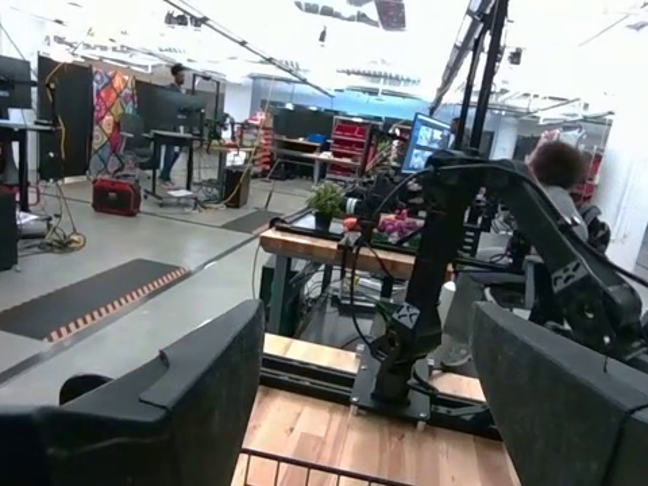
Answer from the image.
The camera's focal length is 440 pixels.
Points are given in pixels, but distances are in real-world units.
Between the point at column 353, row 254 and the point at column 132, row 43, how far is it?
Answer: I get 4.88 metres.
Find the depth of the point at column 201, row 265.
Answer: 3.73 metres or so.
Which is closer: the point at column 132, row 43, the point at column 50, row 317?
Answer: The closer one is the point at column 50, row 317.
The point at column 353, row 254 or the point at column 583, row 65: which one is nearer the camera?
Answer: I'd say the point at column 353, row 254.
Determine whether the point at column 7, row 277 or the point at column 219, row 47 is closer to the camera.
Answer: Should be the point at column 7, row 277.
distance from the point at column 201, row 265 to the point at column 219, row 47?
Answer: 2.94 metres or so.
